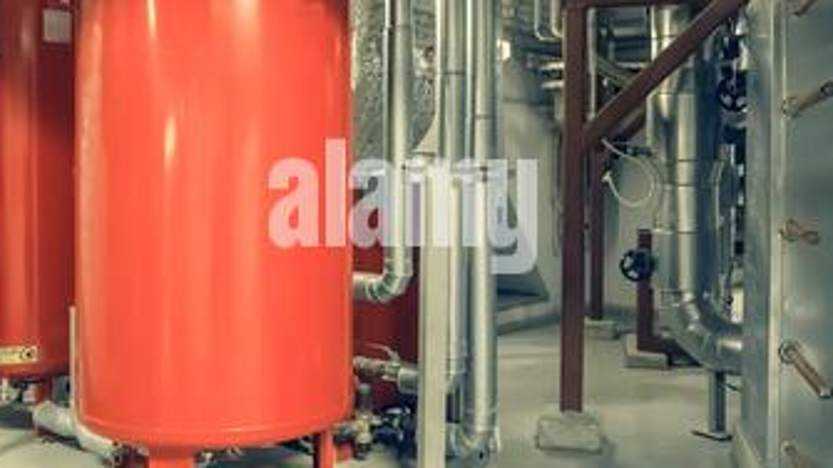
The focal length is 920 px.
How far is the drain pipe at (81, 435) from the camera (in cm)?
210.5
